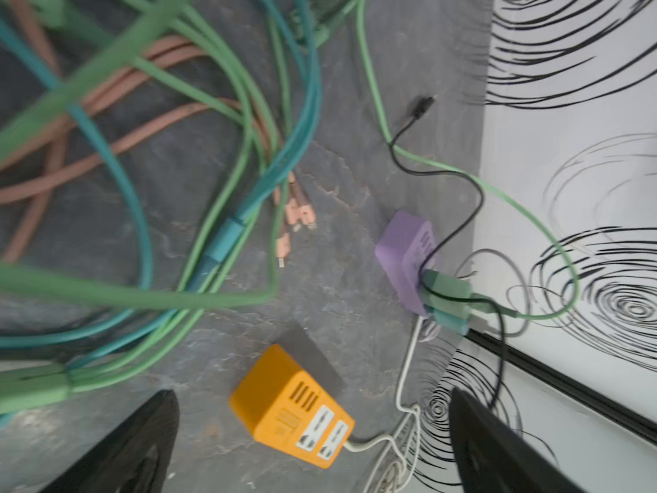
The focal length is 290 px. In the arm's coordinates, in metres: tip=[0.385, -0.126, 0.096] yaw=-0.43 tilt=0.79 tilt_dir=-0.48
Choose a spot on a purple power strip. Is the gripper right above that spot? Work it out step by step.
Purple power strip: pixel (404, 246)
Going straight down, the gripper lands at: (191, 285)
Gap right in the picture ≈ 0.179 m
Gap up in the picture ≈ -0.045 m, after correcting for the viewing angle (in raw pixels, the point is above the landing spot)
Picture right, in the arm's axes = (cos(yaw), sin(yaw)) = (cos(-0.43), sin(-0.43)) = (0.909, -0.417)
Picture up, in the arm's axes = (-sin(yaw), cos(yaw)) = (0.417, 0.909)
Move = gap right × picture right + gap up × picture up = 0.179 × (0.909, -0.417) + (-0.045) × (0.417, 0.909) = (0.144, -0.116) m
Target = tip + move = (0.385, -0.126) + (0.144, -0.116) = (0.529, -0.242) m
Distance to move = √(0.144² + (-0.116)²) = 0.185 m
Lined up (within 0.02 m)? 0.185 ≥ 0.02, so no
